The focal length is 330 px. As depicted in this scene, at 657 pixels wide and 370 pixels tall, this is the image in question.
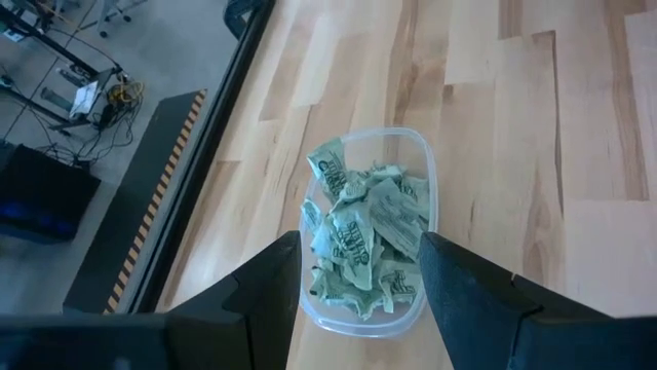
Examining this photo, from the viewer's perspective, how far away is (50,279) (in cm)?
212.3

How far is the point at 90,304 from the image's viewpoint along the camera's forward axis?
1.797 meters

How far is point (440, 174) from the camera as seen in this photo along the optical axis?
0.270 meters

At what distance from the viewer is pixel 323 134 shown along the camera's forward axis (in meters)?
0.348

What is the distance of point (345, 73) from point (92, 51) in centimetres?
394.1

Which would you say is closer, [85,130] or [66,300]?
[66,300]

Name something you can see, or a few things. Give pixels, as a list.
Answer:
- clear tub [416, 171]

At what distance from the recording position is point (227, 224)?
356mm

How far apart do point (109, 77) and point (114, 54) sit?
650 millimetres

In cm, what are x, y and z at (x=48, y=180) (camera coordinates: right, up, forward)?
(-181.9, 4.9, 211.4)

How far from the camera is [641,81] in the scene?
0.230 meters

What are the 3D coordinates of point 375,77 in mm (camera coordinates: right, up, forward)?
(46, 116, 349)

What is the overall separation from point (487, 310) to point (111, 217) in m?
2.462

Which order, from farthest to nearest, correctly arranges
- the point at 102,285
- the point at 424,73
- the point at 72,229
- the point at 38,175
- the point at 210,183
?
the point at 72,229 > the point at 38,175 > the point at 102,285 > the point at 210,183 > the point at 424,73

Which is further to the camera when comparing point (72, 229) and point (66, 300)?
point (72, 229)

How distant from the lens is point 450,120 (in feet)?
0.939

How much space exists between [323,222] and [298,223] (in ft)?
0.277

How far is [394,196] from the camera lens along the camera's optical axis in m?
0.231
